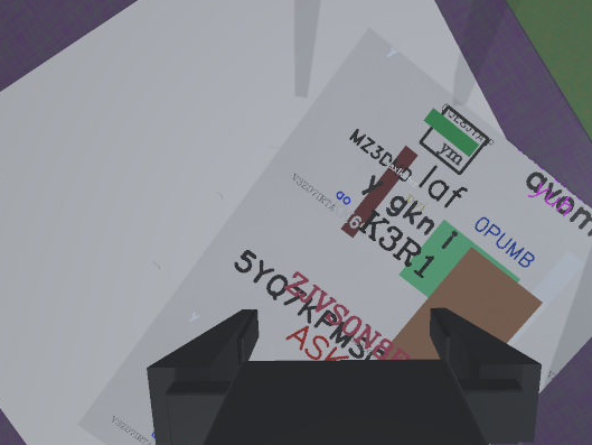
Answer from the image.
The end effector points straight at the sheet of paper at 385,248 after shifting 0.9 inches right and 0.7 inches up.
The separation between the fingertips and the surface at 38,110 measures 8.2 inches.
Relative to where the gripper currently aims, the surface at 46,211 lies 6.9 inches left and 1.5 inches up.
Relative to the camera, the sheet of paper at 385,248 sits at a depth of 8.6 inches.
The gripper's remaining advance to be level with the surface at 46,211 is 2.6 inches.
